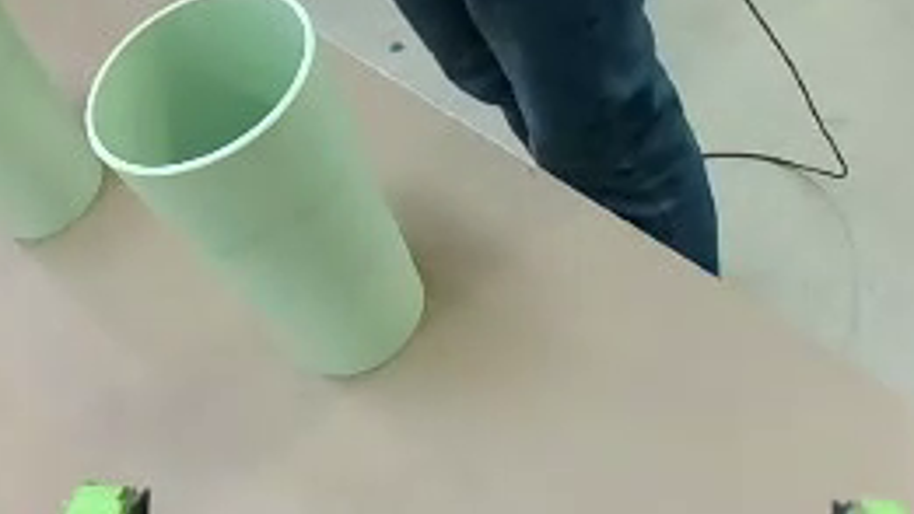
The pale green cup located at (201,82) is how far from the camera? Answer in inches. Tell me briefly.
Along the camera's viewing axis, the pale green cup located at (201,82) is 19.3 in out.
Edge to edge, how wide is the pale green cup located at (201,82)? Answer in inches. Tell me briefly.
The pale green cup located at (201,82) has a width of 2.8 in.
